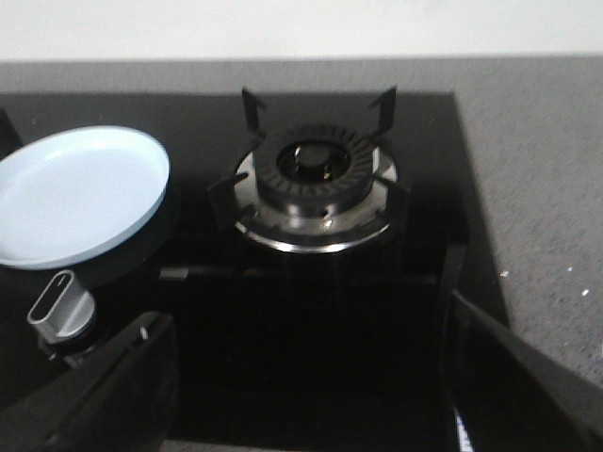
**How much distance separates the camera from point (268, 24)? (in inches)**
approx. 25 in

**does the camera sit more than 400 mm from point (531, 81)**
yep

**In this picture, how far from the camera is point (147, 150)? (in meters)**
approx. 0.47 m

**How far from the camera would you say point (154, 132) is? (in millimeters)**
approx. 533 mm

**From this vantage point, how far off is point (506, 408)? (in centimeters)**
approx. 8 cm

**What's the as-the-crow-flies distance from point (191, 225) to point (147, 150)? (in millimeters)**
approx. 106 mm

